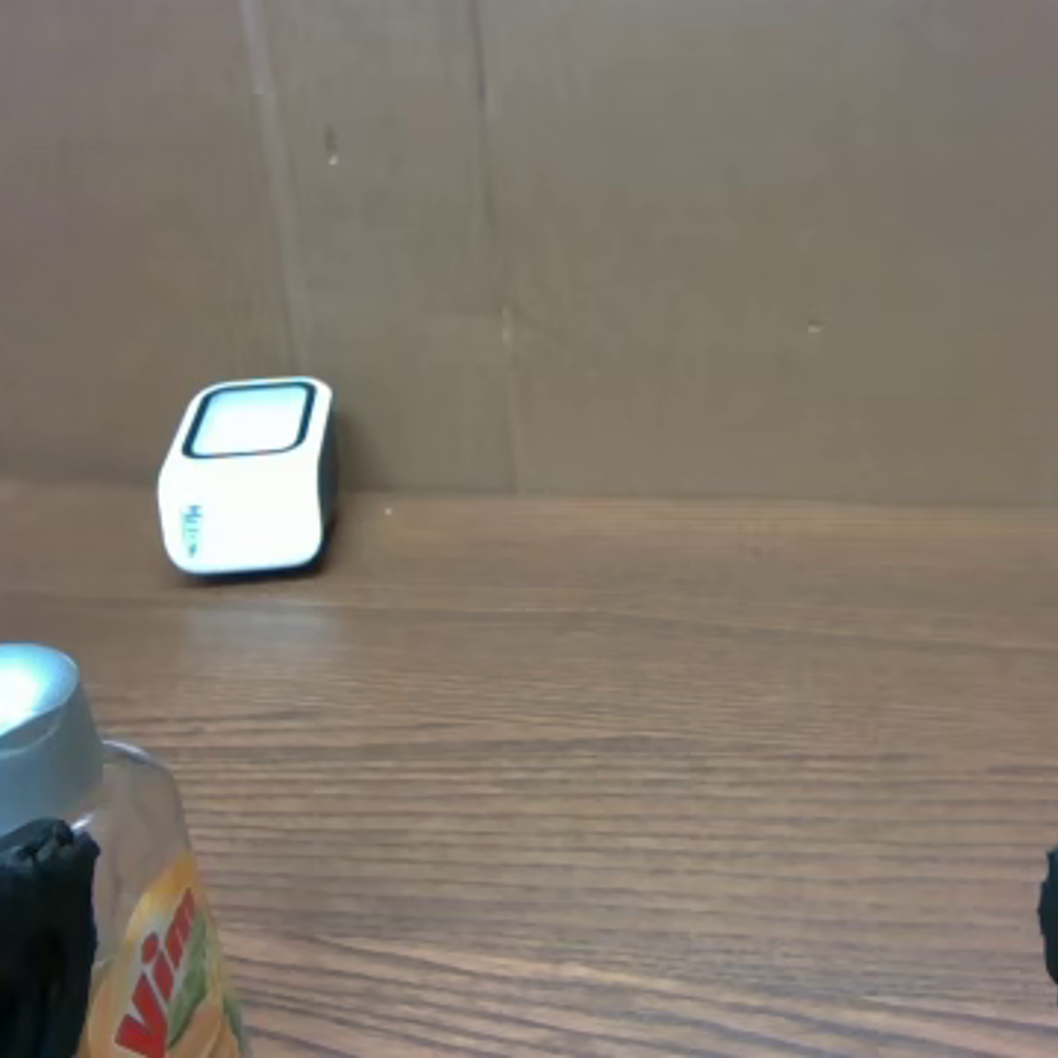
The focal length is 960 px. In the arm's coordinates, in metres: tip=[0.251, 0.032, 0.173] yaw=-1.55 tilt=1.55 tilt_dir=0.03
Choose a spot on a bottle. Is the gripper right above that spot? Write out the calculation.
Bottle: at (4, 759)
Spot straight below the gripper: below the image
Gap right in the image ≈ -0.105 m
Gap up in the image ≈ 0.060 m
Image right, in the arm's axes = (cos(yaw), sin(yaw)) = (cos(-1.55), sin(-1.55)) = (0.021, -1.000)
Image up, in the arm's axes = (-sin(yaw), cos(yaw)) = (1.000, 0.021)
Move = gap right × image right + gap up × image up = -0.105 × (0.021, -1.000) + 0.060 × (1.000, 0.021) = (0.058, 0.106) m
Target = tip + move = (0.251, 0.032) + (0.058, 0.106) = (0.309, 0.138) m
Length of the move = √(0.058² + 0.106²) = 0.121 m
Lined up (within 0.02 m)? 0.121 ≥ 0.02, so no
